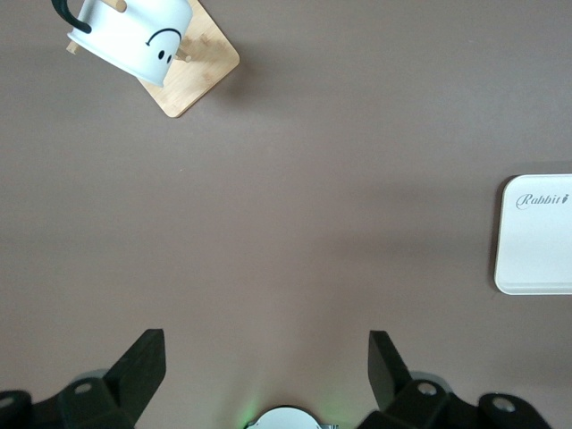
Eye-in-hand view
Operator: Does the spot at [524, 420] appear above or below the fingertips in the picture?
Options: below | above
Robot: below
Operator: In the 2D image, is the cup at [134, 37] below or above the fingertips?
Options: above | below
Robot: above
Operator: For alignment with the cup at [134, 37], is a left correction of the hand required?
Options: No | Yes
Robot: Yes
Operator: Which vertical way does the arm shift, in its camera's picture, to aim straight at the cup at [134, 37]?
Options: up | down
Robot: up
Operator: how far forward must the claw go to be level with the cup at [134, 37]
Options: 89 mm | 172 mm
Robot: 172 mm
